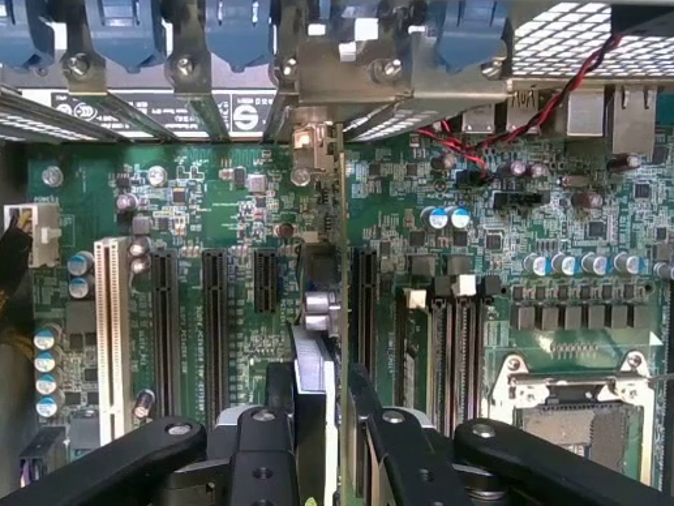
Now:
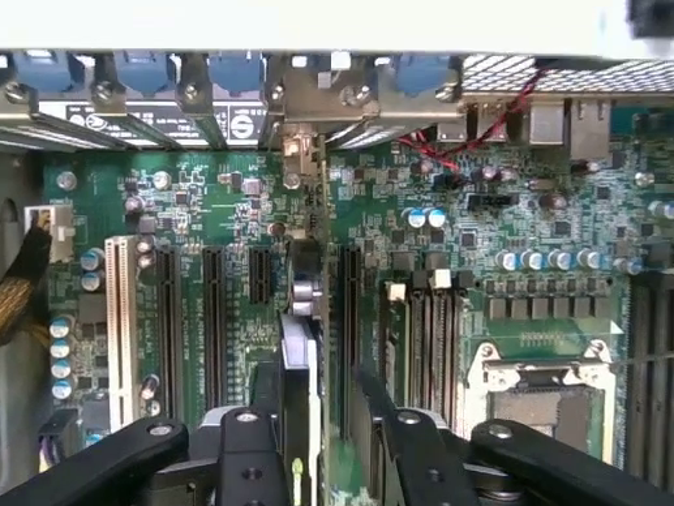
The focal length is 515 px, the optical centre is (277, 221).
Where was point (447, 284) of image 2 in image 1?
[472, 291]
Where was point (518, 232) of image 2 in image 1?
[548, 234]
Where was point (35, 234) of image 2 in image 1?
[14, 235]
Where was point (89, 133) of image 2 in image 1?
[73, 122]
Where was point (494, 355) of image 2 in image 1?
[522, 368]
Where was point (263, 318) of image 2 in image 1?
[269, 328]
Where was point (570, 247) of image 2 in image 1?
[606, 250]
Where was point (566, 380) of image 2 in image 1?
[601, 396]
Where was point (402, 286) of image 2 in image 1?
[422, 293]
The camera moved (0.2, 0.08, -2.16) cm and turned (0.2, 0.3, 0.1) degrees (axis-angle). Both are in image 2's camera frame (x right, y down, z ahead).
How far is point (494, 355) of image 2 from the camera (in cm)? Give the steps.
Same point in image 1: (522, 368)
Lens distortion: small
Corrected for the turn = (522, 368) rotated by (-0.2, -0.3, -0.1) degrees = (519, 369)
Disparity in x = 519 - 494 = 25 px
Pixels from centre = 519 - 277 = 242 px
Depth = (focal length · move right - pixels from centre · move ahead) / disparity = (515 · 0.2 - 242 · (-2.16)) / 25 = (103 - (-522.72)) / 25 = 625.72 / 25 = 25.0 cm
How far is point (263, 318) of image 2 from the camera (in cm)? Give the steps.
Same point in image 1: (269, 328)
Lens distortion: small
Corrected for the turn = (269, 328) rotated by (-0.2, -0.3, -0.1) degrees = (266, 330)
Disparity in y = 330 - 318 = 12 px
Pixels from centre = 330 - 221 = 109 px
Depth = (focal length · move down - pixels from centre · move ahead) / disparity = (515 · 0.08 - 109 · (-2.16)) / 12 = (41.2 - (-235.44)) / 12 = 276.64 / 12 = 23.1 cm
